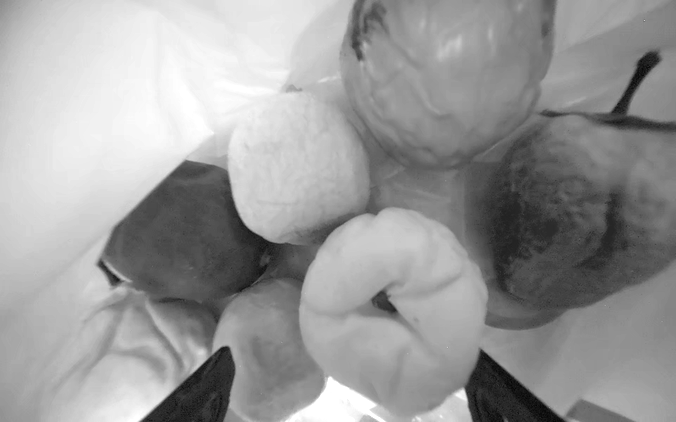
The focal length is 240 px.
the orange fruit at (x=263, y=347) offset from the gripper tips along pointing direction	0.2 in
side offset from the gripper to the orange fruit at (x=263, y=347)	left by 1.3 in
